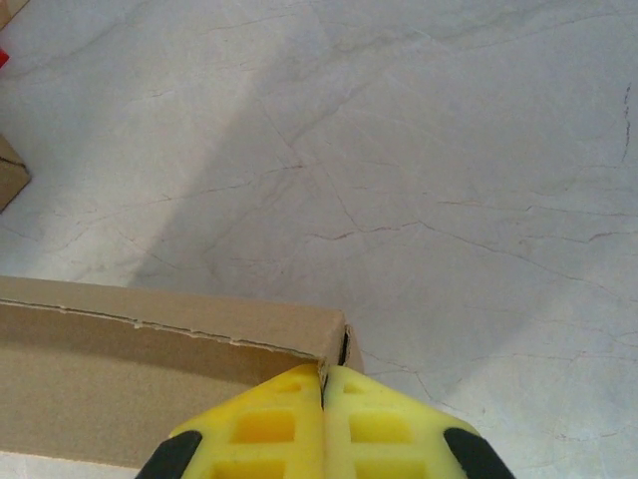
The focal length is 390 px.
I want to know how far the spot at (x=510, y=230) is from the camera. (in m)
approximately 0.220 m

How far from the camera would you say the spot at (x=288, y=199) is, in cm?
approximately 25.3 cm

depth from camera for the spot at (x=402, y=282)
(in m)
approximately 0.230 m

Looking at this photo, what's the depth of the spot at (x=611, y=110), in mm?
approximately 216 mm

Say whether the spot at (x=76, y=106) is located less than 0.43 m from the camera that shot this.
yes

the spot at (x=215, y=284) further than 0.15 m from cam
yes

